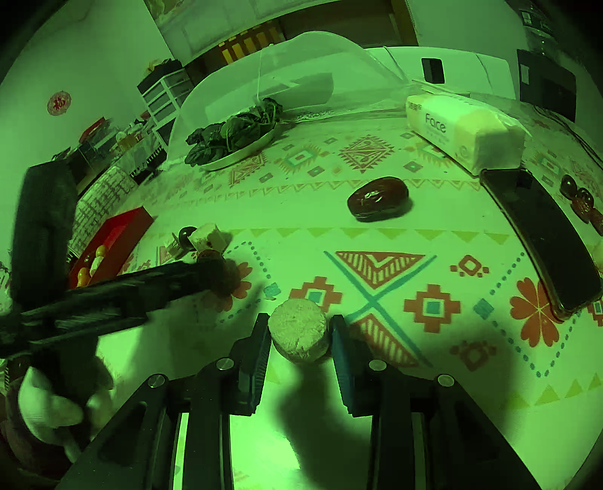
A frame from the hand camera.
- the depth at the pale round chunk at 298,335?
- The pale round chunk at 298,335 sits about 10.4 centimeters away.
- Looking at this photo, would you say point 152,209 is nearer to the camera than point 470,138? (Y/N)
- N
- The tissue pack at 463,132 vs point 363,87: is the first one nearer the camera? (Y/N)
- Y
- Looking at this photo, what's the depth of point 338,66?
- That's 32.6 centimeters.
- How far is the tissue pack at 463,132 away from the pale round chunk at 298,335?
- Around 22.7 centimeters, point to point.
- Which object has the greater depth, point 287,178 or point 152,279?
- Point 287,178 is more distant.
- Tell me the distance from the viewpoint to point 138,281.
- The camera is 9.1 centimeters from point 138,281.
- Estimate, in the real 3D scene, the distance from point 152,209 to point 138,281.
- Around 40.3 centimeters, point to point.
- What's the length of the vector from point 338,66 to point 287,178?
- Estimated: 29.2 centimeters.
